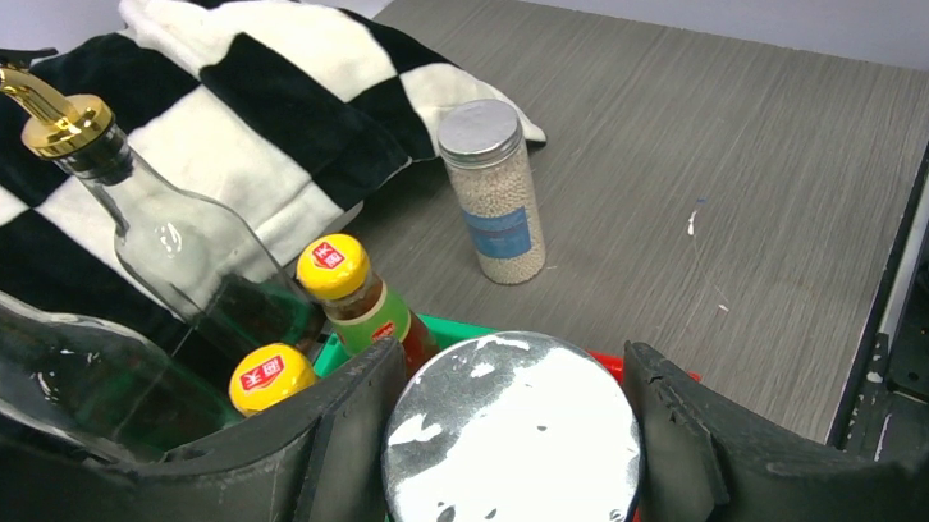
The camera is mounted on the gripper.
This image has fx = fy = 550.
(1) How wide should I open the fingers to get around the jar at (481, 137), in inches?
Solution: Maybe 2.1 inches.
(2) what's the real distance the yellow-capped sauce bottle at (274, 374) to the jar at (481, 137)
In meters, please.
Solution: Roughly 0.206 meters.
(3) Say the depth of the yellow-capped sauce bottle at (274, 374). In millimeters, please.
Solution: Maybe 230 millimeters.
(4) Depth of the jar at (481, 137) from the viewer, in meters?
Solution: Depth: 0.365 meters.
